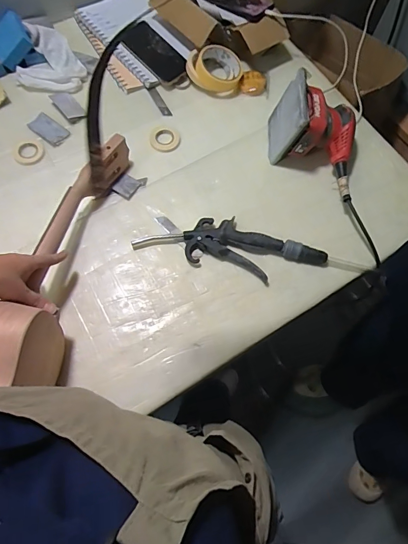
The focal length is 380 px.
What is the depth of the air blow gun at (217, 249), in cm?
63.6
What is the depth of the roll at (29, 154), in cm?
69.8
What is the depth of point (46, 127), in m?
0.722
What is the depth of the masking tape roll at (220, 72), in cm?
76.2
